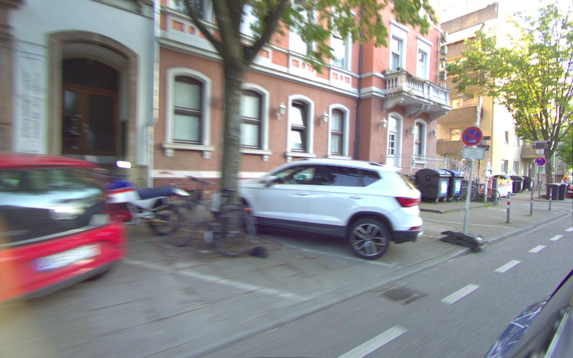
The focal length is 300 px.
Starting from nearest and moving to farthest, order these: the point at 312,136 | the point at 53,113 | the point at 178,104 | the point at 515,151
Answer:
the point at 53,113 < the point at 178,104 < the point at 312,136 < the point at 515,151

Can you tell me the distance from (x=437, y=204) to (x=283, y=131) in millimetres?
6688

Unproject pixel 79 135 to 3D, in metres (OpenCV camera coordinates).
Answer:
(-5.95, -1.12, 8.66)

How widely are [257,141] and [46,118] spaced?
20.1ft

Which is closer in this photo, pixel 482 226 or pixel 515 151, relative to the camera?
pixel 482 226

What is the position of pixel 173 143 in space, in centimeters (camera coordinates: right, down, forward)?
(-322, -90, 876)

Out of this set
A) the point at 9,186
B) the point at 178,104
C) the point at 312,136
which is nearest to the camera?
the point at 9,186

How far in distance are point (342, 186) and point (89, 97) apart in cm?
814

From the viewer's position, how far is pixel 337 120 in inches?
536

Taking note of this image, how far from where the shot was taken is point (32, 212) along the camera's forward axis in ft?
8.47

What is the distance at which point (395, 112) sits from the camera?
48.1 ft

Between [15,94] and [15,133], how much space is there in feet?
2.77

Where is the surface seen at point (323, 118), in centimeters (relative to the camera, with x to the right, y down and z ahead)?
(170, -230, 1245)

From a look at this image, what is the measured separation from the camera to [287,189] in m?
5.57

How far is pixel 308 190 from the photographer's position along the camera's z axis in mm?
5419

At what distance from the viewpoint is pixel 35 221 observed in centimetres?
262

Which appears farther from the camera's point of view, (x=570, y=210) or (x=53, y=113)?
(x=570, y=210)

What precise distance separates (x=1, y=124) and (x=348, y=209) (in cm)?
758

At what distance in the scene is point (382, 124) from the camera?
13.8 m

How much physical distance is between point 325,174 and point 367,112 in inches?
368

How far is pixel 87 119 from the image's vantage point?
879cm

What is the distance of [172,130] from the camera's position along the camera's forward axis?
9.02m

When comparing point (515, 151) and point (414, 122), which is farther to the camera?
point (515, 151)
